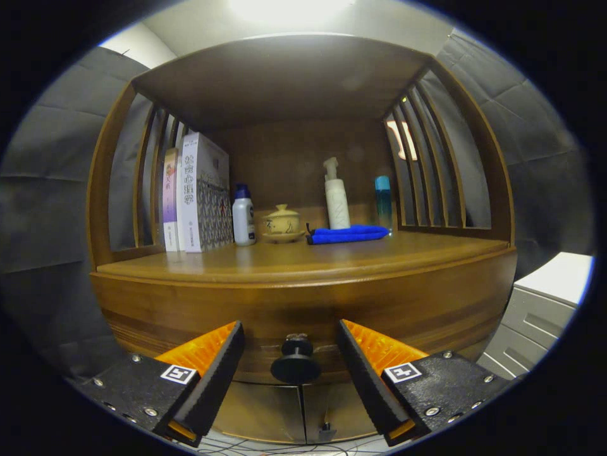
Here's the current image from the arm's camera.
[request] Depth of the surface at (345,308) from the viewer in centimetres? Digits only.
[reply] 15.4
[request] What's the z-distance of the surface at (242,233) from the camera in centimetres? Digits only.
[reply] 38.4
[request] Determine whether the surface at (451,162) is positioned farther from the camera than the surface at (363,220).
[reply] No
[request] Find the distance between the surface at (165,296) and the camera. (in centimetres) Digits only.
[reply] 15.4
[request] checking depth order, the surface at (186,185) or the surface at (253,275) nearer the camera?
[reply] surface at (253,275)
